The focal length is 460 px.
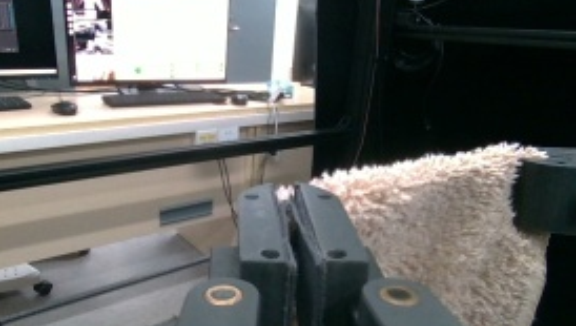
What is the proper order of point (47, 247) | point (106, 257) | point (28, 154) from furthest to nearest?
point (106, 257) → point (47, 247) → point (28, 154)

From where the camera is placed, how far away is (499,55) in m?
1.304

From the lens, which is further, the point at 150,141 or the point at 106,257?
the point at 106,257

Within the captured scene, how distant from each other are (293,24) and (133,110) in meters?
2.140

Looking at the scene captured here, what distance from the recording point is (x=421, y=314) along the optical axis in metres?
0.067

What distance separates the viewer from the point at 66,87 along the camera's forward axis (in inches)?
63.01

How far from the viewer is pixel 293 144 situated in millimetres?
1346

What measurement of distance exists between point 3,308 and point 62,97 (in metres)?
0.785

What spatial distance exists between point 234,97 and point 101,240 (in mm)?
686

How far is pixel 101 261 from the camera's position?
1.868m

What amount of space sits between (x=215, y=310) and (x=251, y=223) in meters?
0.026

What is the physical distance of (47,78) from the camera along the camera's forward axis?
1524 mm

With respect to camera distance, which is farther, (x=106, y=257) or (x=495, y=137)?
(x=106, y=257)

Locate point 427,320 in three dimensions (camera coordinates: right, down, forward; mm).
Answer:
(20, 22, 65)

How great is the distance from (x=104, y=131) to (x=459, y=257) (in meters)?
1.246

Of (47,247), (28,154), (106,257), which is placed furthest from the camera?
(106,257)

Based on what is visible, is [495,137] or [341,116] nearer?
[495,137]

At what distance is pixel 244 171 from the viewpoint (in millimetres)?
1681

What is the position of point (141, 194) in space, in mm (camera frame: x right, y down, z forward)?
(-479, 103, 1448)

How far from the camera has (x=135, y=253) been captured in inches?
77.28

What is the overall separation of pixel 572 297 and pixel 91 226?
4.460ft

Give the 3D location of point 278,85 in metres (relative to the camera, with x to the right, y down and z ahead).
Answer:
(-0.045, -0.314, 1.898)

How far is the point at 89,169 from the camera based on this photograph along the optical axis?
0.970 m
